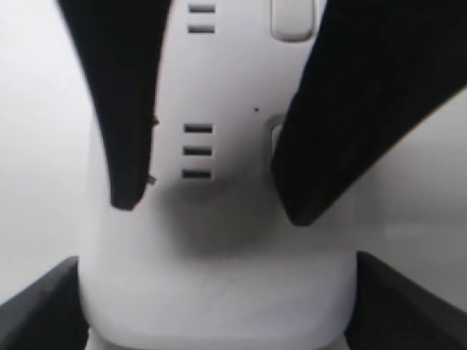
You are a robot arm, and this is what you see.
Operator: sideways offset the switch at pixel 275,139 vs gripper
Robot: Right by 1.5 centimeters.
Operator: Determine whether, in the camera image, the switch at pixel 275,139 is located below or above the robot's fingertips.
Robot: Above.
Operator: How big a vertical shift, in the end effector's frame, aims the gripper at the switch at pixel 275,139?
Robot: Up by 4.5 centimeters.
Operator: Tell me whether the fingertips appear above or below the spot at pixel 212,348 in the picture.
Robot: Above.
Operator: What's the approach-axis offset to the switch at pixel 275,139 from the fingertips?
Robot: 0.8 centimeters.
